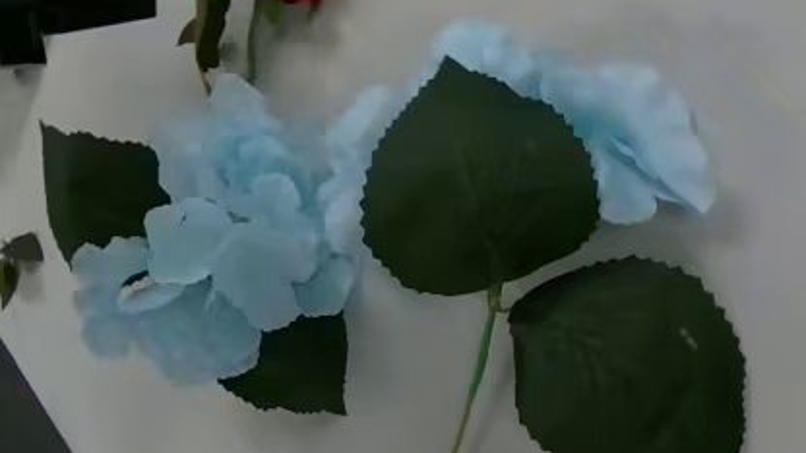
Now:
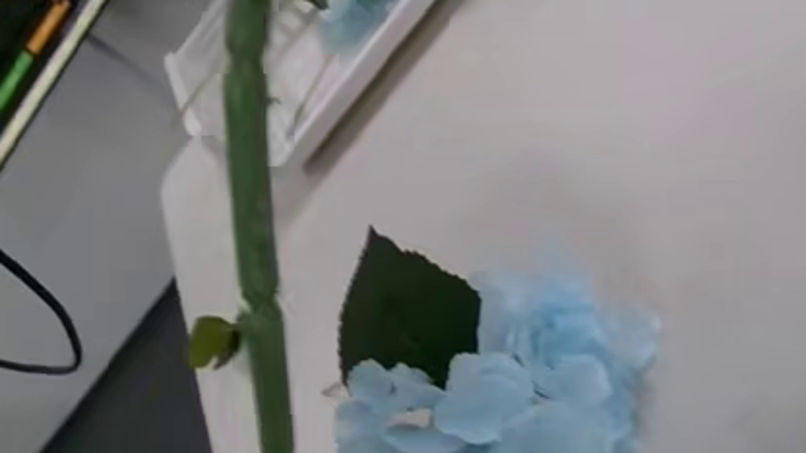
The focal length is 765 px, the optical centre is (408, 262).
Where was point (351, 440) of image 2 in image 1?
[95, 320]
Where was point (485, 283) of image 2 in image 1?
[160, 138]
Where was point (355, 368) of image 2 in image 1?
[74, 256]
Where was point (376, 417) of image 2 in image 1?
[105, 292]
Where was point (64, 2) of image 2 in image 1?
out of view
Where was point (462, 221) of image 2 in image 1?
[167, 85]
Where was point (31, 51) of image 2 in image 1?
out of view
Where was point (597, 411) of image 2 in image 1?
[297, 218]
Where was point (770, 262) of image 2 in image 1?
[412, 37]
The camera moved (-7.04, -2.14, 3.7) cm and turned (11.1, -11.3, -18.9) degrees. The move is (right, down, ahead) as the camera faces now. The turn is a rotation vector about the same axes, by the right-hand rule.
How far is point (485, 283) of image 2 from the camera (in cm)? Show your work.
In image 1: (160, 138)
Lens distortion: small
With the camera's turn undone = (160, 138) rotated by (-11.1, 11.3, 18.9) degrees = (346, 242)
Disparity in x = 346 − 485 = -139 px
Pixels from centre = 346 − 408 = -62 px
Depth = (focal length × move right − pixels from centre × move ahead) ÷ disparity = (765 × (-7.04) − (-62) × 3.7) ÷ (-139) = (-5385.6 − (-229.4)) ÷ (-139) = -5156.2 ÷ (-139) = 37.1 cm
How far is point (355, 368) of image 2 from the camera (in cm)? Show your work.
In image 1: (74, 256)
Lens distortion: small
With the camera's turn undone = (74, 256) rotated by (-11.1, 11.3, 18.9) degrees = (233, 321)
Disparity in x = 233 − 355 = -122 px
Pixels from centre = 233 − 408 = -175 px
Depth = (focal length × move right − pixels from centre × move ahead) ÷ disparity = (765 × (-7.04) − (-175) × 3.7) ÷ (-122) = (-5385.6 − (-647.5)) ÷ (-122) = -4738.1 ÷ (-122) = 38.8 cm
